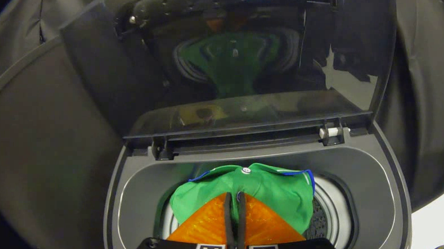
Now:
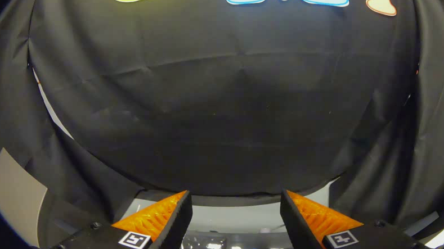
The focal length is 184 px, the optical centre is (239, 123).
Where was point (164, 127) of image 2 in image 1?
[165, 74]
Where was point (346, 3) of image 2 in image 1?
out of view
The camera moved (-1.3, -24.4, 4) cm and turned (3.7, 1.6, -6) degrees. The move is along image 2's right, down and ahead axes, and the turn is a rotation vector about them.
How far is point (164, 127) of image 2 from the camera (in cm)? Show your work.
In image 1: (165, 74)
Lens distortion: too large to triangulate
Depth by eye: about 68.0 cm
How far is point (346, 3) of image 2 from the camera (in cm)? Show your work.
In image 1: out of view, so can't triangulate
Depth by eye: about 36.8 cm
